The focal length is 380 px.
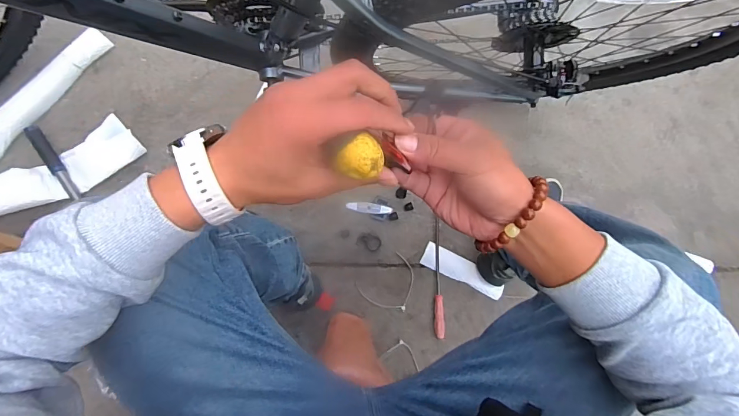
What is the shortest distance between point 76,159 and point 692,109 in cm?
152.9

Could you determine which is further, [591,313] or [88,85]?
[88,85]

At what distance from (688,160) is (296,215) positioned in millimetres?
1021

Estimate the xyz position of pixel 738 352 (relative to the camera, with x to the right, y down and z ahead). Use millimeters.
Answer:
(295, 115, 306)

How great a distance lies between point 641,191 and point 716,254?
0.235 m

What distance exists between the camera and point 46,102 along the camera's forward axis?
0.867 metres

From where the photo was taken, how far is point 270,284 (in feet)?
2.178

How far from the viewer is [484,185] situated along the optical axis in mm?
298

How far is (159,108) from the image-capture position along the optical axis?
893 millimetres

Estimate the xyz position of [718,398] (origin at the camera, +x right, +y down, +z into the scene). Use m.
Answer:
(0.267, 0.146, 0.292)

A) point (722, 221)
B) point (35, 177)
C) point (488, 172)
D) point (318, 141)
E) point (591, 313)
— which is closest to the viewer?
point (318, 141)

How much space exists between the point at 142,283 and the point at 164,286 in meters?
0.107

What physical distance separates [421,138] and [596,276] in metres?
0.182

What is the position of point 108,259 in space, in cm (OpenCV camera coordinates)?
(-18.5, 3.6, 27.0)

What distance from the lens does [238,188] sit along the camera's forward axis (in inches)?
10.92

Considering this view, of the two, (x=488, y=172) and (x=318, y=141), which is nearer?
(x=318, y=141)

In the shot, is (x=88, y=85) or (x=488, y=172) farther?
(x=88, y=85)

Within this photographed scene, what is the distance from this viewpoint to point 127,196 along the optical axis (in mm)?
281

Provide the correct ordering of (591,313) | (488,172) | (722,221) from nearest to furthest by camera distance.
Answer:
(488,172)
(591,313)
(722,221)

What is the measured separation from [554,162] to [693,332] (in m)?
0.721

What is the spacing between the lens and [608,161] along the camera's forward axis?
3.239ft

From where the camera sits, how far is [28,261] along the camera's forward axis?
260mm

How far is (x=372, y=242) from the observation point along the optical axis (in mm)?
906
